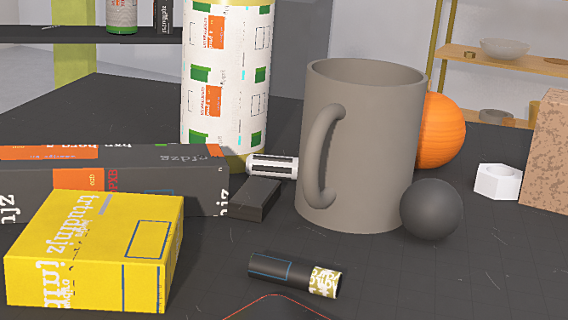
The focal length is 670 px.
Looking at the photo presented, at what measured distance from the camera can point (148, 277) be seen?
32.6 cm

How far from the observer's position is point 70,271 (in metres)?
0.324

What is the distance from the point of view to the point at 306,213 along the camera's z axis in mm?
449

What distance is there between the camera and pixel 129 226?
1.178ft

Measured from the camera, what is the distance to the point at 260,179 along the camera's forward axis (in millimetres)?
475

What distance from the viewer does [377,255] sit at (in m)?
0.410

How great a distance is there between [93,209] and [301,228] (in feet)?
0.440

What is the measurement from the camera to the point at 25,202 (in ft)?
1.336

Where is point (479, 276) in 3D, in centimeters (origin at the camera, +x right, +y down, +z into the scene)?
(11.5, 6.8, 39.7)

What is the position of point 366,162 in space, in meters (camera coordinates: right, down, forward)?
(0.051, 0.001, 0.419)

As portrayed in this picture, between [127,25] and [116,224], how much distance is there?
51.91 inches

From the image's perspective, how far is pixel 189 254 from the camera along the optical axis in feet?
1.291

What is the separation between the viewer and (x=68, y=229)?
0.351m

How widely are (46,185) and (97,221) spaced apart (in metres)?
0.065

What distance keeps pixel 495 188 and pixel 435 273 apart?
0.448 feet

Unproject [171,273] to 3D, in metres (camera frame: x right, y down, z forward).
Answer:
(-0.060, 0.061, 0.357)
